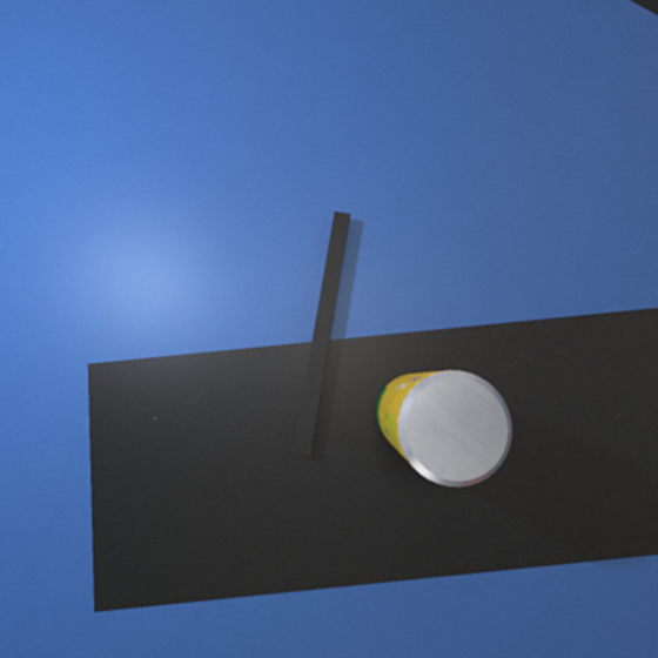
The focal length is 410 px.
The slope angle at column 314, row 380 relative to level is 0°.
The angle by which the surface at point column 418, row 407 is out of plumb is 89°.
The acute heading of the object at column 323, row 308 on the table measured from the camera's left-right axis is 81°.
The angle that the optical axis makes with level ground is 83°.
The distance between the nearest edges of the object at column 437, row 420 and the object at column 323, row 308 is 49 mm.
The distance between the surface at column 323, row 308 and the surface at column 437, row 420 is 153 mm.
